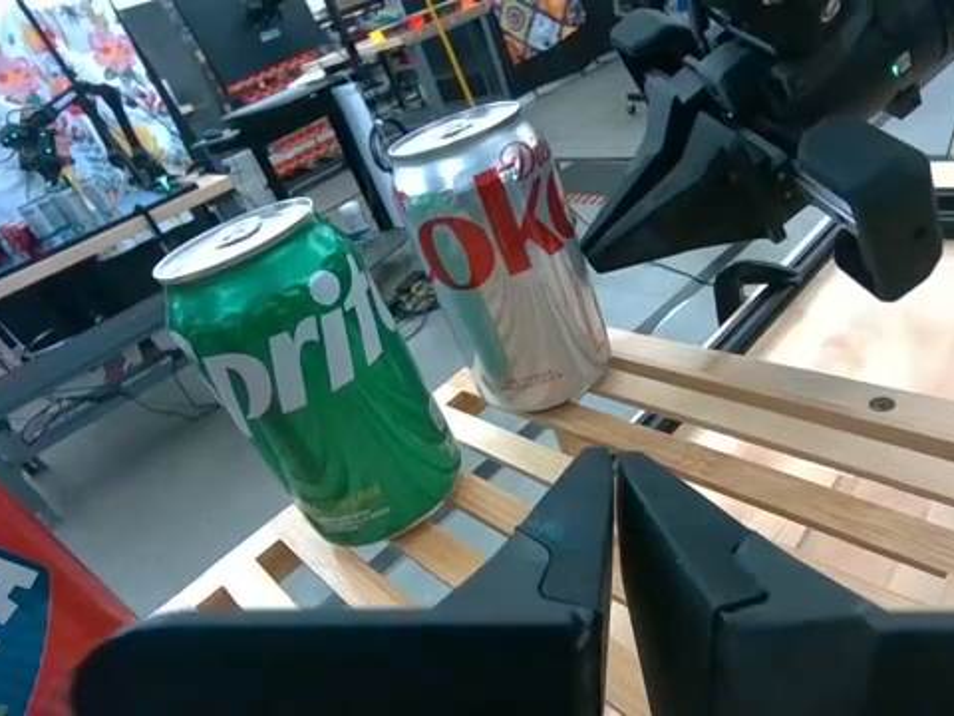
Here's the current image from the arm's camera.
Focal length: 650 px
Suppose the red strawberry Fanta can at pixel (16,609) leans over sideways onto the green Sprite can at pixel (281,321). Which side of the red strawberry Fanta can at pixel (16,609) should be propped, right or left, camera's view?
right
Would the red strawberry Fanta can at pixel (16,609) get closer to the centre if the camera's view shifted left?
yes
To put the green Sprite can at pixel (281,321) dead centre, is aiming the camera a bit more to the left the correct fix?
yes
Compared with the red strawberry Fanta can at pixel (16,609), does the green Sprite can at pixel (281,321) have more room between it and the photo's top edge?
no
